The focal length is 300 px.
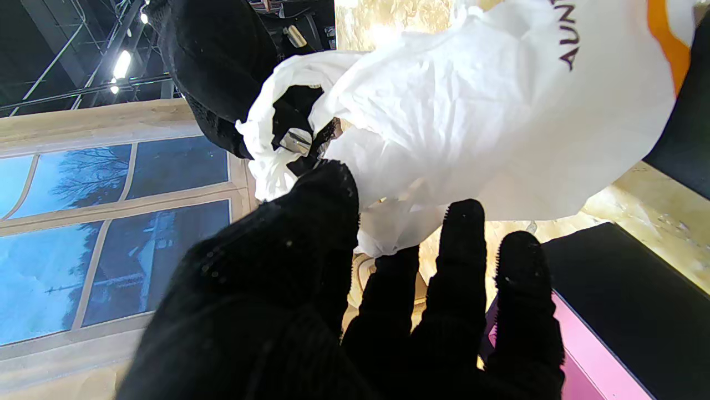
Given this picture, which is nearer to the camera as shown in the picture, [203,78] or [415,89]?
[415,89]

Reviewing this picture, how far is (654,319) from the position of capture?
15.0 centimetres

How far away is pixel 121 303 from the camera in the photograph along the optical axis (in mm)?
480

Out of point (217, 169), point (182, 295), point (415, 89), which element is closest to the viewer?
point (182, 295)

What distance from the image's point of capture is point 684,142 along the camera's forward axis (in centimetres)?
13.7

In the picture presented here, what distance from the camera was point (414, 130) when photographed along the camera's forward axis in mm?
110

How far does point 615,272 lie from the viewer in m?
0.173

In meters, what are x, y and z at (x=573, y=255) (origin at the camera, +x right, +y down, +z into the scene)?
(0.134, 0.030, 0.183)

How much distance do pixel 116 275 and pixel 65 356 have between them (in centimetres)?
13.9

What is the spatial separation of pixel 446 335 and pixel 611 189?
17.4cm

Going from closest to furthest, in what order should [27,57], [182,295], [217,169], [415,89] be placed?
1. [182,295]
2. [415,89]
3. [217,169]
4. [27,57]

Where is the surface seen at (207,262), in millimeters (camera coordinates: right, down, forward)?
(-28, 11, 58)

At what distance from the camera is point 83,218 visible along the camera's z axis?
2.067 ft

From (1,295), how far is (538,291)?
76.7 centimetres

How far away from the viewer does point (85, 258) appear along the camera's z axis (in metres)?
0.548

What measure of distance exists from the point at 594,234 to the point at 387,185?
0.166 meters

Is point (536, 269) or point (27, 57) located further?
point (27, 57)

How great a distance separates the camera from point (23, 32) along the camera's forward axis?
115.70 inches

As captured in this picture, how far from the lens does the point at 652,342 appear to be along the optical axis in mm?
142

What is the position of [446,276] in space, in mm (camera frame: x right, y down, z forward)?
(40, 30, 127)

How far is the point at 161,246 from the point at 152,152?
0.369 m

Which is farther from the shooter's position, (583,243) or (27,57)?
(27,57)

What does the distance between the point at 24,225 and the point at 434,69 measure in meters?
0.887
